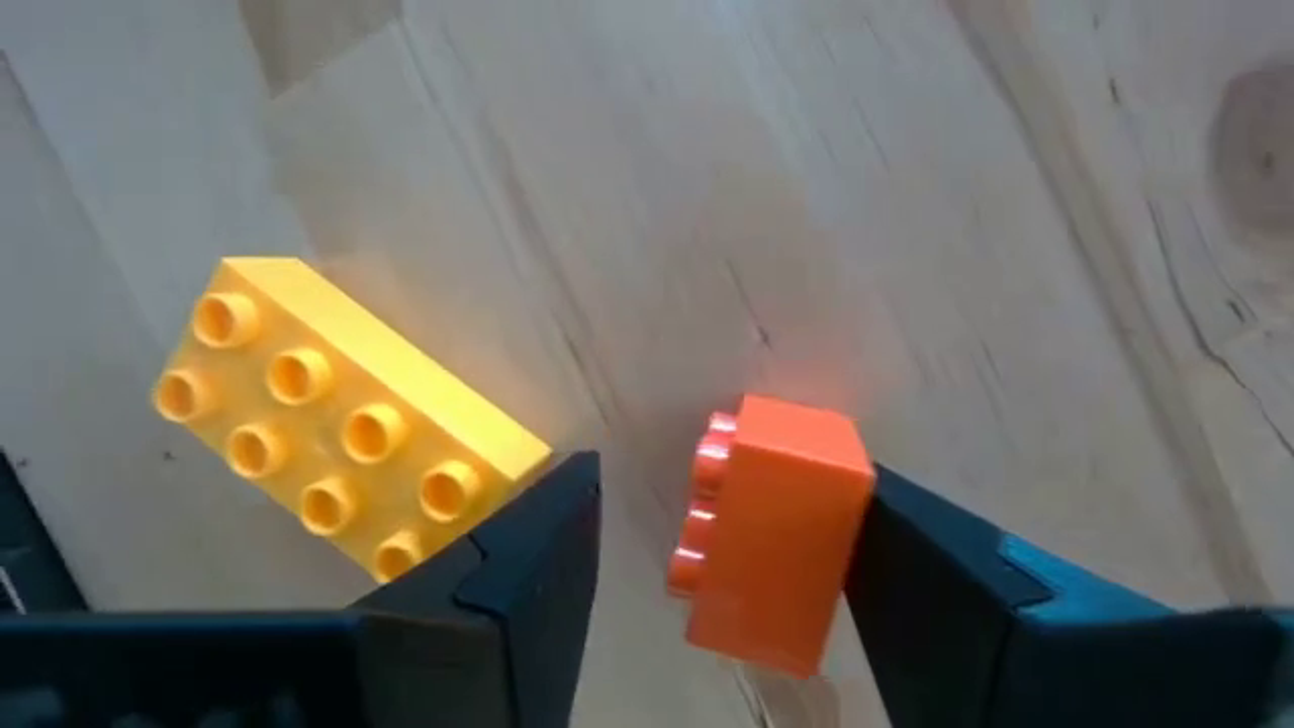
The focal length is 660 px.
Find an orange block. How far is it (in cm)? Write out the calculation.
Position in the image: (779, 528)
Edge pixels: (688, 507), (851, 555)
Apparent size = √((851 − 688)² + (555 − 507)²) = 170 px
True size ≈ 2.4 cm
Depth = focal length × true size / apparent size = 660 × 2.4 / 170 = 9.3 cm
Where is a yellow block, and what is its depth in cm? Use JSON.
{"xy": [346, 445], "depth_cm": 10.7}
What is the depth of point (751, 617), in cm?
9.5
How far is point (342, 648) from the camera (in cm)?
3.6
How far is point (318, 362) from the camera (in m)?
0.109
